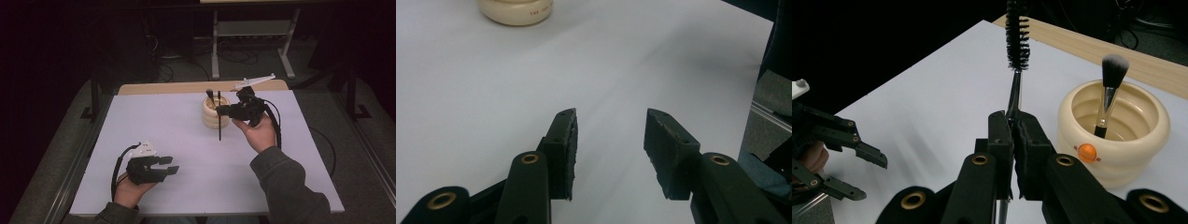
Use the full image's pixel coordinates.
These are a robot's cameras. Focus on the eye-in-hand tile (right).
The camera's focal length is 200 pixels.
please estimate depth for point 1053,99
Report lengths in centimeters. 35.2 centimeters.
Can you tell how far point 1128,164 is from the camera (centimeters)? It's 18.8 centimeters away.
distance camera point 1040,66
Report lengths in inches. Around 16.1 inches.
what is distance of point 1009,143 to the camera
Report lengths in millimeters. The camera is 76 millimeters from point 1009,143.
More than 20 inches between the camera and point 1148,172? no
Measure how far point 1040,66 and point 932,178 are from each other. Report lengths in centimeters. Estimated: 28.9 centimeters.
